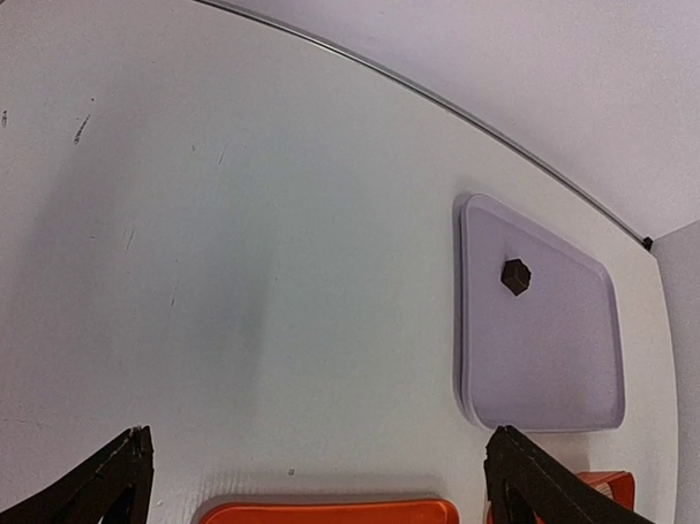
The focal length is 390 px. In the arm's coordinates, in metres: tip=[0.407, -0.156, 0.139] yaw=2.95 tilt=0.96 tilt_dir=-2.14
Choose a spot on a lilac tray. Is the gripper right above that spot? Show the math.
Lilac tray: at (562, 379)
Going straight down, the gripper lands at: (213, 435)
Error right in the picture: about 0.340 m
Error up in the picture: about 0.032 m
Picture right, in the arm's axes = (cos(yaw), sin(yaw)) = (cos(2.95), sin(2.95)) = (-0.982, 0.190)
Picture up, in the arm's axes = (-sin(yaw), cos(yaw)) = (-0.190, -0.982)
Move = error right * picture right + error up * picture up = 0.340 * (-0.982, 0.190) + 0.032 * (-0.190, -0.982) = (-0.340, 0.033) m
Goal = tip + move = (0.407, -0.156) + (-0.340, 0.033) = (0.067, -0.123) m
Length of the move = sqrt((-0.340)^2 + 0.033^2) = 0.342 m
Lined up (within 0.02 m)? 0.342 >= 0.02, so no
